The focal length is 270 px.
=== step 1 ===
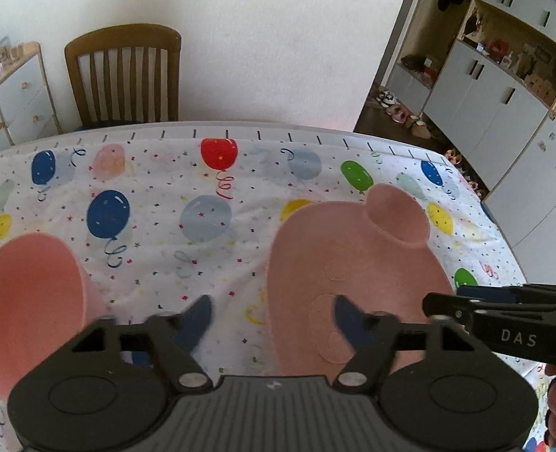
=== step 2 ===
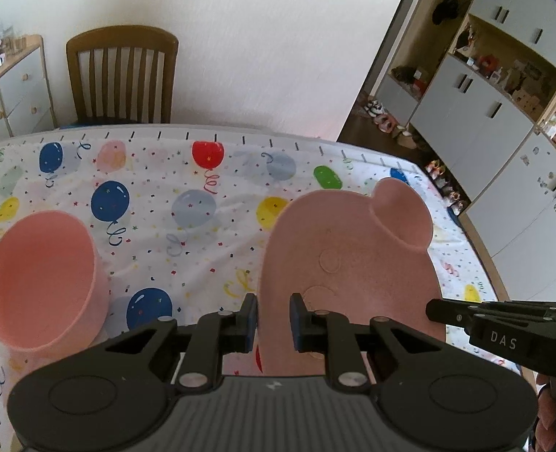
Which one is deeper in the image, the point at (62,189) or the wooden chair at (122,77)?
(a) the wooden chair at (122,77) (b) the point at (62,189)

a

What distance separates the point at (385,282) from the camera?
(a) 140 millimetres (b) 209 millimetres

b

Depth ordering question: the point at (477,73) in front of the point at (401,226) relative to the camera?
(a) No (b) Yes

a

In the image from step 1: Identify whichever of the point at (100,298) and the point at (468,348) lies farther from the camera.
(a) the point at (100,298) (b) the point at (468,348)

a

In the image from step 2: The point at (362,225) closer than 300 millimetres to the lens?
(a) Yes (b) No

a

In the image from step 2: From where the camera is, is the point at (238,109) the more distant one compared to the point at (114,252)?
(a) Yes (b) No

a

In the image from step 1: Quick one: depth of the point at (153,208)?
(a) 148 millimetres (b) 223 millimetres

b

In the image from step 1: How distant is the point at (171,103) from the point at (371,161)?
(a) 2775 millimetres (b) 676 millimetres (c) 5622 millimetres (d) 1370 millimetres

b

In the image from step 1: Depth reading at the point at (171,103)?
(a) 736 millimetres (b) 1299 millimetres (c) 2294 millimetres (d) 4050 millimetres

a

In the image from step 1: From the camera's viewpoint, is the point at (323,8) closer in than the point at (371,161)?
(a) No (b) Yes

a

